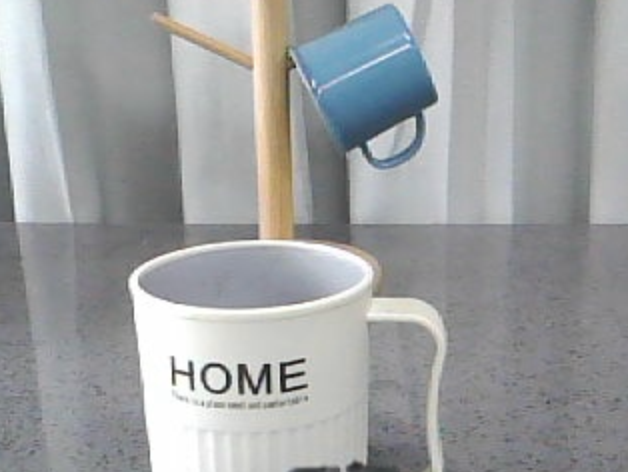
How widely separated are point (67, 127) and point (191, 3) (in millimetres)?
134

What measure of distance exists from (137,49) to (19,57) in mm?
87

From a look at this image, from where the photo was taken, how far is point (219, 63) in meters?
0.76

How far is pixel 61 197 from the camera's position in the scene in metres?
0.78

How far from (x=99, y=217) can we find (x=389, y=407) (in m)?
0.41

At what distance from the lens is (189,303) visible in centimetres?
36.1

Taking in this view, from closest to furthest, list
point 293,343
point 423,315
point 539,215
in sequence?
point 293,343
point 423,315
point 539,215

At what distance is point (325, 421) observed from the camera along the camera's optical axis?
0.32 metres

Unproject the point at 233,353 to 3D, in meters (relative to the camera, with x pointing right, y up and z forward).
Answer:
(-0.025, -0.036, 0.301)

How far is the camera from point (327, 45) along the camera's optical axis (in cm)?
56.5

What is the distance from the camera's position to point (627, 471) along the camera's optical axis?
387mm

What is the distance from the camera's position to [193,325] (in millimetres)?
302

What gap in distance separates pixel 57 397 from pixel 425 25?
39.4 cm

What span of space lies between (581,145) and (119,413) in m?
0.44

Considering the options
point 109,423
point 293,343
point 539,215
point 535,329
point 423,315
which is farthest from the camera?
point 539,215

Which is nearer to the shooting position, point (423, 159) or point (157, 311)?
point (157, 311)

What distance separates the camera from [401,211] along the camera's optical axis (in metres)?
0.75

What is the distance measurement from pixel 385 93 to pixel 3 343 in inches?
9.84

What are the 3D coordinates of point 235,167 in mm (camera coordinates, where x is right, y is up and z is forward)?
(-62, 54, 784)

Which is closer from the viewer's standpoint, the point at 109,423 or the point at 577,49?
the point at 109,423

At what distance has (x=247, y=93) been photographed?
766 millimetres

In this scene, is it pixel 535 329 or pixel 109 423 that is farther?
pixel 535 329

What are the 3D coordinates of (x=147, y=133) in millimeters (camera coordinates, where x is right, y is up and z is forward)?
(-132, 81, 792)
